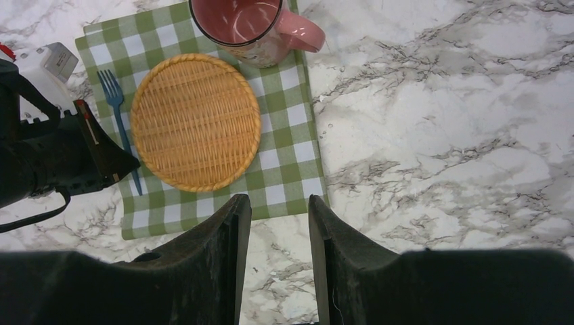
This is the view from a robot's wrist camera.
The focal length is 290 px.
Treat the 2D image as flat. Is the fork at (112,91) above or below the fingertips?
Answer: In the 2D image, the fork at (112,91) is above the fingertips.
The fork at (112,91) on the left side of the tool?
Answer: yep
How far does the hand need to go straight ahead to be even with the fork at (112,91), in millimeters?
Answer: Around 262 millimeters forward.
